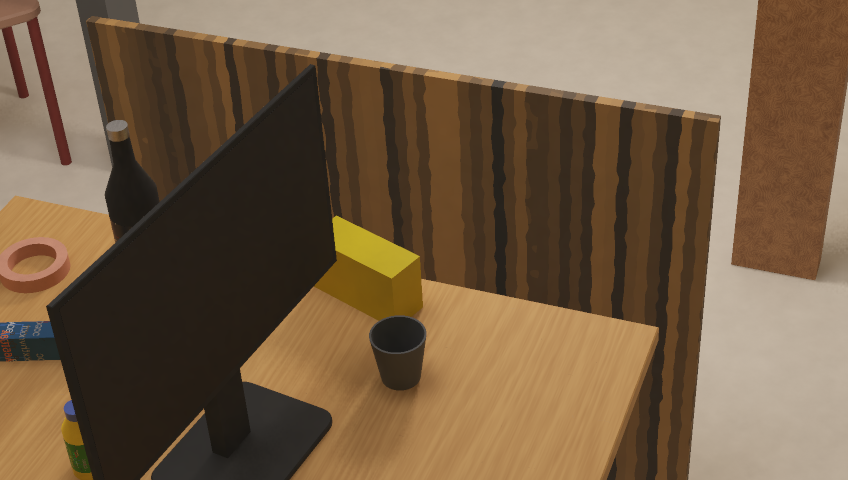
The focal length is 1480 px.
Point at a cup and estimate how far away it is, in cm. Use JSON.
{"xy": [399, 350], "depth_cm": 210.9}
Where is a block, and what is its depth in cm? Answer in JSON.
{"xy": [372, 273], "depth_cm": 214.5}
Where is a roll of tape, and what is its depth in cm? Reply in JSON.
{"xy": [38, 278], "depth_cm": 227.7}
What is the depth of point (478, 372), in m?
2.101
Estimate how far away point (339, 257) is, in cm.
218.0
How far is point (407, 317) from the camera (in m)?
2.079
